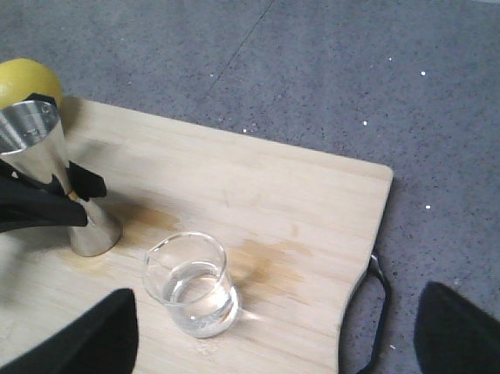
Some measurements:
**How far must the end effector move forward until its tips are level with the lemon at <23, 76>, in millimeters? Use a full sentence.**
Along where the gripper points, the separation between its tips and the lemon at <23, 76> is 297 millimeters.

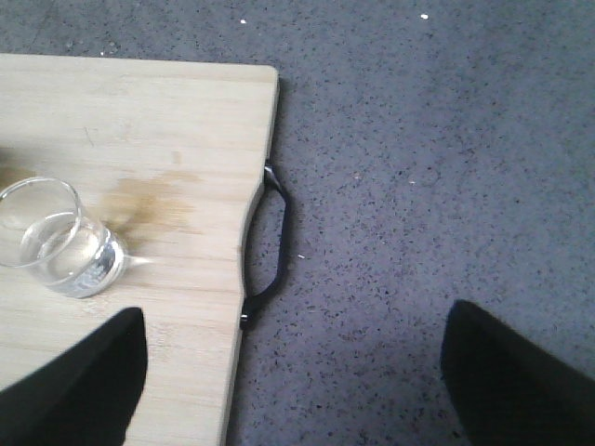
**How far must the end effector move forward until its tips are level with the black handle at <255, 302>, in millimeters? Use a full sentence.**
Along where the gripper points, the separation between its tips and the black handle at <255, 302> is 131 millimeters.

